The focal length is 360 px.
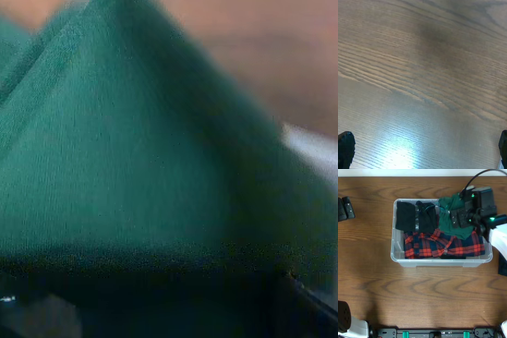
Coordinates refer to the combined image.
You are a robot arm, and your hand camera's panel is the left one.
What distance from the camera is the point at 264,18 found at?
313 millimetres

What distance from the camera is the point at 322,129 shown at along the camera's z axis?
0.293 meters

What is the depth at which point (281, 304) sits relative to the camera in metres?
0.098

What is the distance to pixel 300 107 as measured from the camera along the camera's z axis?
0.967 ft

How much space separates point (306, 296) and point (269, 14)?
0.281 metres

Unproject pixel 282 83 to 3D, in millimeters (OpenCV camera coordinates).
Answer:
(86, -67, 298)

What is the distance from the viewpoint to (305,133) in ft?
0.948

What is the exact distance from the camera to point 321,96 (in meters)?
0.301

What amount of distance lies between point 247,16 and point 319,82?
78 millimetres

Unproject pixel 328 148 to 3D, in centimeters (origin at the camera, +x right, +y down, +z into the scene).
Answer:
(11.4, -1.5, 28.8)

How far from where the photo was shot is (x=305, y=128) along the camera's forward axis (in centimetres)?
29.0

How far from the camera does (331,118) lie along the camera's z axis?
0.972 ft
